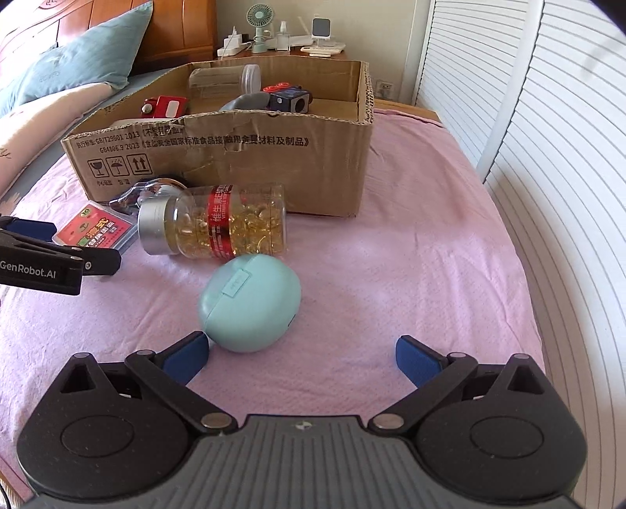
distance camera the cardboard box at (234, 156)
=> 0.172 m.
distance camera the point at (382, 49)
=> 0.947 m.
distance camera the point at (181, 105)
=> 0.226 m.
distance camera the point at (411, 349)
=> 0.115 m.
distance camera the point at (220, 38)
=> 0.889 m.
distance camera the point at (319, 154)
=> 0.164 m.
